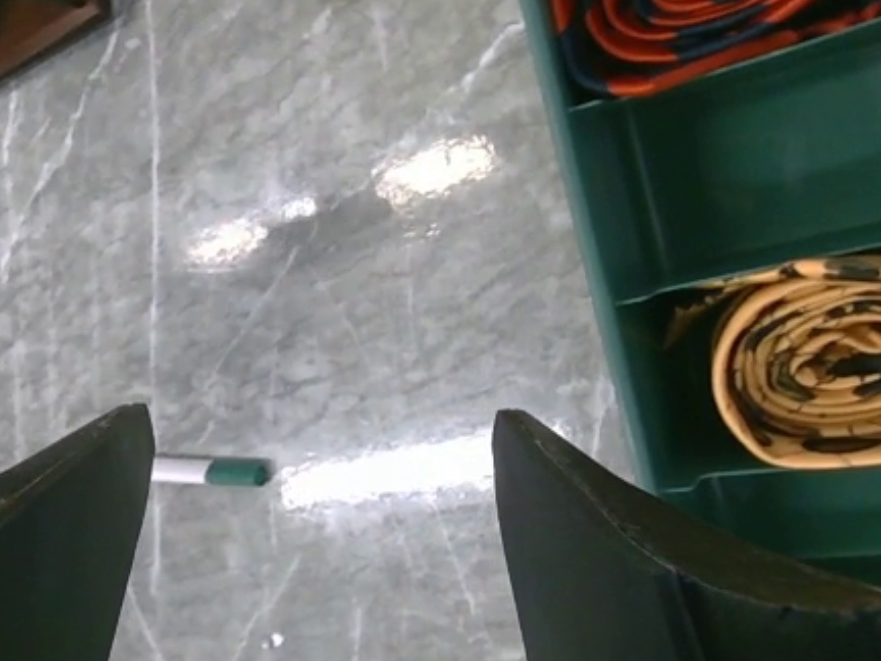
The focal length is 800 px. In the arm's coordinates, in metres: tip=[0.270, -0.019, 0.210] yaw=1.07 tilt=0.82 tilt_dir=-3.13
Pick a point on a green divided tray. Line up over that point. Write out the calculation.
Green divided tray: pixel (835, 143)
Where the gripper would land: (568, 288)
Offset right in the image ≈ 0.088 m
Offset up in the image ≈ 0.056 m
Image right, in the arm's axes = (cos(yaw), sin(yaw)) = (cos(1.07), sin(1.07)) = (0.480, 0.877)
Image up, in the arm's axes = (-sin(yaw), cos(yaw)) = (-0.877, 0.480)
Move = offset right × image right + offset up × image up = 0.088 × (0.480, 0.877) + 0.056 × (-0.877, 0.480) = (-0.007, 0.104) m
Goal = tip + move = (0.270, -0.019) + (-0.007, 0.104) = (0.263, 0.085) m
Distance to move = √((-0.007)² + 0.104²) = 0.104 m
Already lined up (within 0.02 m)? 0.104 ≥ 0.02, so no
